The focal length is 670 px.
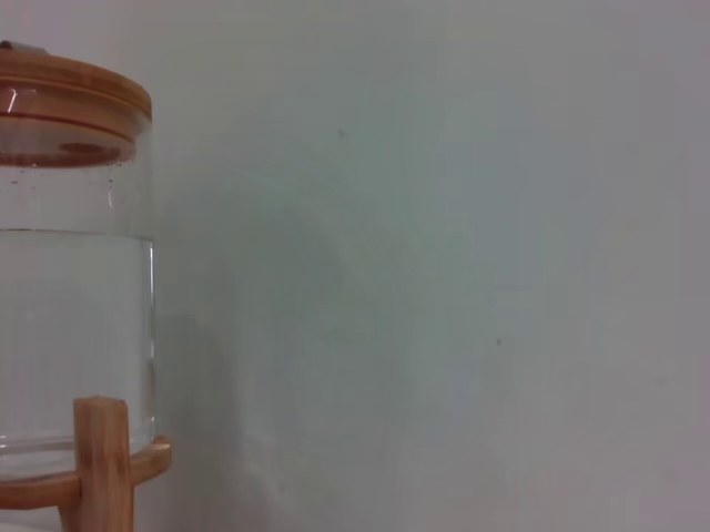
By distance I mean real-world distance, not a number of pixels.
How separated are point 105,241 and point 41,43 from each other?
29.4cm

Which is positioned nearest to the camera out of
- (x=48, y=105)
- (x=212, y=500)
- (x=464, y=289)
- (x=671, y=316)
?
(x=48, y=105)

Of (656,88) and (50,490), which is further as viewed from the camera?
(656,88)

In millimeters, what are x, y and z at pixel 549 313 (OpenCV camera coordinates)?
(115, 27, 414)

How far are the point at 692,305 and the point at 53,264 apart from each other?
35.4 cm

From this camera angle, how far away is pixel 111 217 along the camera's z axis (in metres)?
0.39

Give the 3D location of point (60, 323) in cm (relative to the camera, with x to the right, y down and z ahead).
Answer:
(-16.3, 2.9, 36.6)

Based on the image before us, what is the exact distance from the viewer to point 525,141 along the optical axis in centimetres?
41.9

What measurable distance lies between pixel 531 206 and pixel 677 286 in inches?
3.71

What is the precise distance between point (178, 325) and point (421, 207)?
0.718 feet

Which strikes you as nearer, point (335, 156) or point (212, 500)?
point (335, 156)

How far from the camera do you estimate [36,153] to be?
0.36m

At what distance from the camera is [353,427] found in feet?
1.54

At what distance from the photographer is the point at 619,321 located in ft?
1.31

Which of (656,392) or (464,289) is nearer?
(656,392)

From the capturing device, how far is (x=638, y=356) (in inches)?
15.57

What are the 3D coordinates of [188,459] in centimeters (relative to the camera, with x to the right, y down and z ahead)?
(-13.7, 15.0, 53.0)

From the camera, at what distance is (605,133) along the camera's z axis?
0.40 m

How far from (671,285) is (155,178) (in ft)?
1.24

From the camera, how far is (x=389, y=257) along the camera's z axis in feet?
1.49

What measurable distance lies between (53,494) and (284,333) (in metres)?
0.19

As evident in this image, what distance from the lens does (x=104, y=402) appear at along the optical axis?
1.149ft

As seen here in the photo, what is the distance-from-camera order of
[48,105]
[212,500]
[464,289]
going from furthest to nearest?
[212,500] → [464,289] → [48,105]
